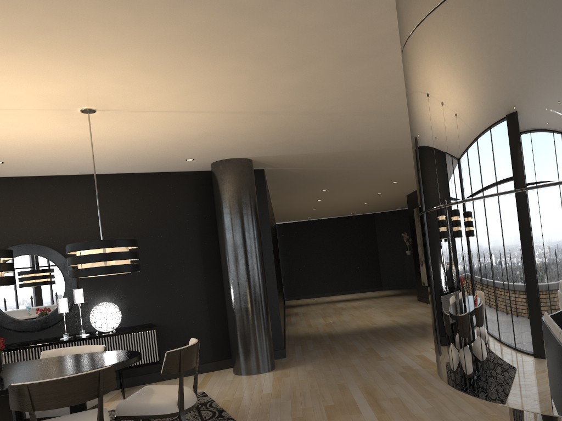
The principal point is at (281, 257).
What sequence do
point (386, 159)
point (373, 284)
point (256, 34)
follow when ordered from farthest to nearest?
point (373, 284) > point (386, 159) > point (256, 34)

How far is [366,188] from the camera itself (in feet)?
34.1

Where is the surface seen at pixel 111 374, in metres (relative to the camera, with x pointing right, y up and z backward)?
(-1.13, -0.79, -3.24)

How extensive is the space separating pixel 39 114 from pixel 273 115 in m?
1.97

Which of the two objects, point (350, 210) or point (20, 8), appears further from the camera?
point (350, 210)

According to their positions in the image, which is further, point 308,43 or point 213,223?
point 213,223

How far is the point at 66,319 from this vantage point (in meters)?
5.92

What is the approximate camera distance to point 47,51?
111 inches

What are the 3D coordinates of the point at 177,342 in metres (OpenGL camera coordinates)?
(-1.37, -1.14, -6.39)

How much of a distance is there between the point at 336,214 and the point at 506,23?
1456 cm

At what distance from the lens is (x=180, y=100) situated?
12.6 feet

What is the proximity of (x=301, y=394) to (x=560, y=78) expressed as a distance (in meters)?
4.21

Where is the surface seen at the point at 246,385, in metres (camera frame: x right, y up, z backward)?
(-0.40, -1.48, -5.60)

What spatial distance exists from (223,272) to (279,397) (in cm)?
194

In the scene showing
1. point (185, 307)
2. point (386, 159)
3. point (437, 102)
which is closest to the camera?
point (437, 102)

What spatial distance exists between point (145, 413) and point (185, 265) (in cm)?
305

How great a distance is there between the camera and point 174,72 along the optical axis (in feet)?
10.9

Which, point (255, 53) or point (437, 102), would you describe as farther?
point (255, 53)

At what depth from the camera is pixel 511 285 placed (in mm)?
1311

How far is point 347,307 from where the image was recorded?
1264 cm

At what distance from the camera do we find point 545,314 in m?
1.25

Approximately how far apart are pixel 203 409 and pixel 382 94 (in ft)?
11.1

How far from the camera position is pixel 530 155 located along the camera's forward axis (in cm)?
124
